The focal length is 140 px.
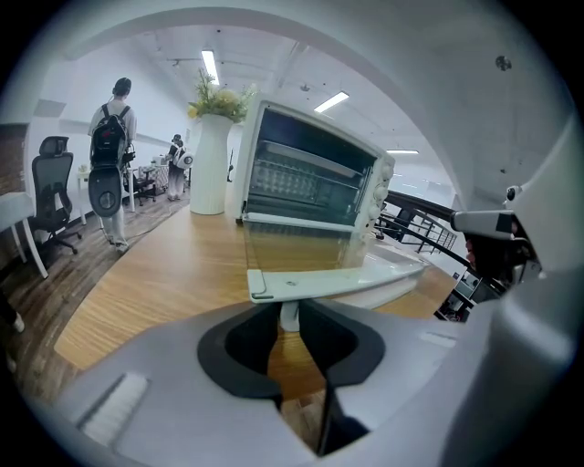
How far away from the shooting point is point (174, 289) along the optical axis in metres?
0.109

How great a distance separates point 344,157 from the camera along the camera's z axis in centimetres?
31.4

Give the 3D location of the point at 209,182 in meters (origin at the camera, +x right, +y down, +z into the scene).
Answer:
(-0.188, -0.115, 0.286)

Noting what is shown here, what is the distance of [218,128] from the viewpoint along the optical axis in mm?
244

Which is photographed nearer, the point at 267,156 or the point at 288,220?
the point at 267,156

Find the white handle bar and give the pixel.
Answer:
(337,282)

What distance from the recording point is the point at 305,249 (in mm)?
224

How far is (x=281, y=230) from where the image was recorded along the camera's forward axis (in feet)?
0.977

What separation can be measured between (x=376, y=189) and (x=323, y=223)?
0.623 ft

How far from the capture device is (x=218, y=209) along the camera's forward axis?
1.090 ft

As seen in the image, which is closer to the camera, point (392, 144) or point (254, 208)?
point (254, 208)

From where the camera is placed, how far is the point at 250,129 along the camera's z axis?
208mm

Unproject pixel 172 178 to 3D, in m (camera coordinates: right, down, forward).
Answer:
(-2.695, -1.229, 2.463)

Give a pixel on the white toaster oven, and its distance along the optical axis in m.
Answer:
(314, 168), 0.313 m

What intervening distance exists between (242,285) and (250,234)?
0.128 metres

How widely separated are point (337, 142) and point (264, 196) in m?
0.217

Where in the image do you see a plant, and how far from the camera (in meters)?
(211,156), 0.265 meters

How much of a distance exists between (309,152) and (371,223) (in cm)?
28.7

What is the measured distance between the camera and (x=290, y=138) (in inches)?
10.22

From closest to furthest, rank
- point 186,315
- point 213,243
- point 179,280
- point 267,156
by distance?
point 186,315 → point 179,280 → point 213,243 → point 267,156
